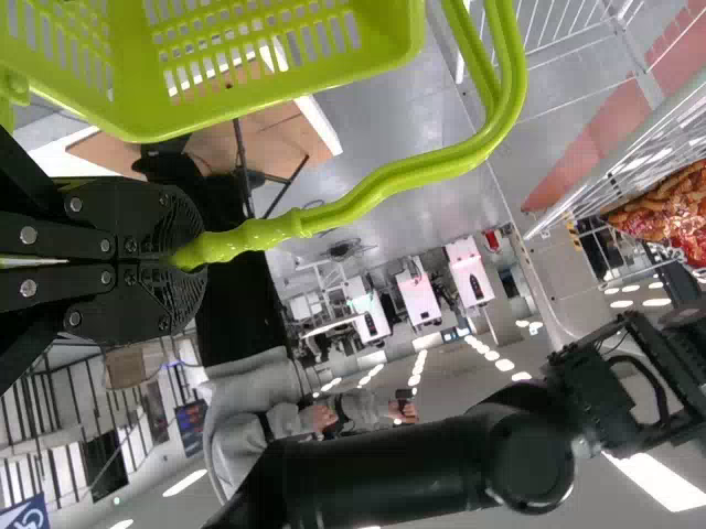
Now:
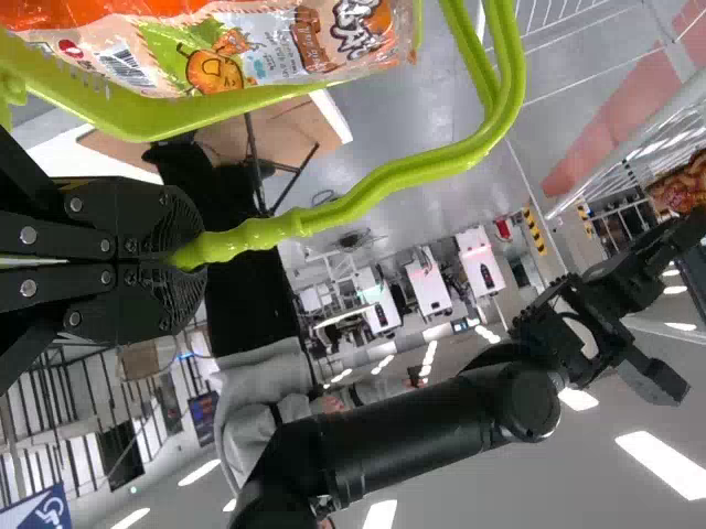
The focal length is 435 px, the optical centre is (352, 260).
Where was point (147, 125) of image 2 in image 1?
moved
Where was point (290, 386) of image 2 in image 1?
[280, 395]
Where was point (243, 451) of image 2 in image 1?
[231, 461]
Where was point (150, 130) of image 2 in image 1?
moved
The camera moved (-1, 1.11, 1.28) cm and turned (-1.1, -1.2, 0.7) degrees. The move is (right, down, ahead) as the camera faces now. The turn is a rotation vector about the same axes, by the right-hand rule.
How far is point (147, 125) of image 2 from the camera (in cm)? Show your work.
In image 1: it moved, so can't triangulate
Depth ~ 32.5 cm
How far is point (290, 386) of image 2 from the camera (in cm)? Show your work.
In image 1: (280, 395)
Lens distortion: small
Without the rotation = (280, 395) rotated by (1.1, 1.2, -0.7) degrees = (291, 386)
Disparity in x = 291 - 290 = 1 px, too small to triangulate
Depth ~ 152.1 cm
